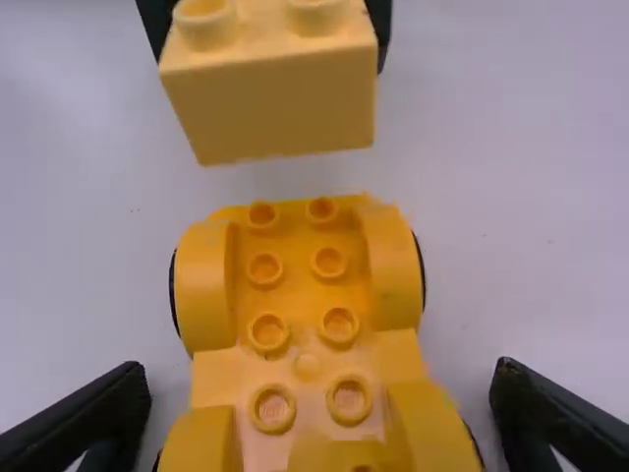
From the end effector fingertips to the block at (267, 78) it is 7.0 cm.
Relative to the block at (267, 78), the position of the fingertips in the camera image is lower.
